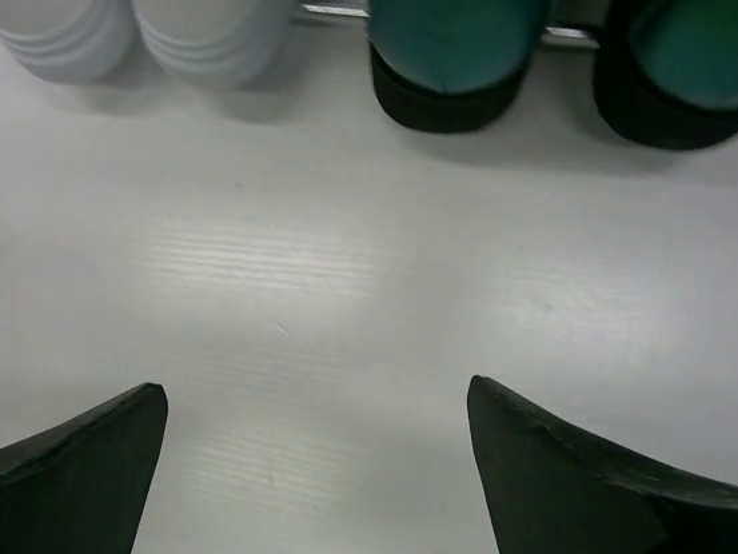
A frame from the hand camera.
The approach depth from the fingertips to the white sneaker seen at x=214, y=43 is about 6.5in.
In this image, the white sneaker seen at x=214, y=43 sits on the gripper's left.
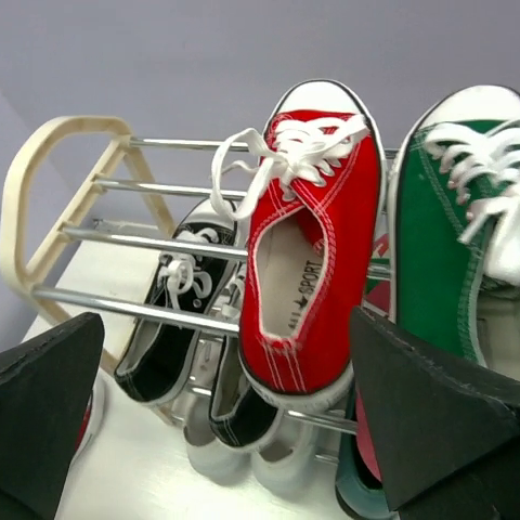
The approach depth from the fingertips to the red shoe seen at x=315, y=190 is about 3.6in.
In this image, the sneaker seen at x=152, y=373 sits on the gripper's left.
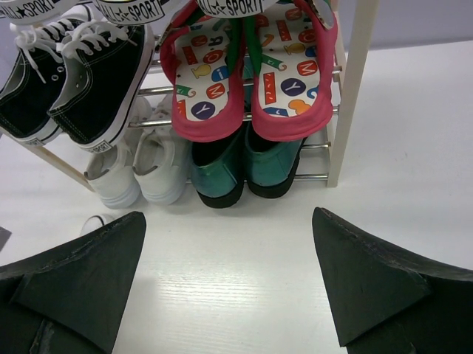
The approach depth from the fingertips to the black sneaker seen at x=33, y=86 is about 9.5in.
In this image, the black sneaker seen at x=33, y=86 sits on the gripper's left.
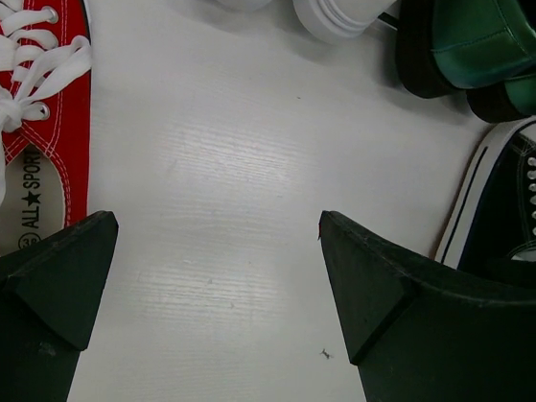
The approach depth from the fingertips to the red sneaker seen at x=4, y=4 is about 4.6in.
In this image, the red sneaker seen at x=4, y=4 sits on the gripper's left.
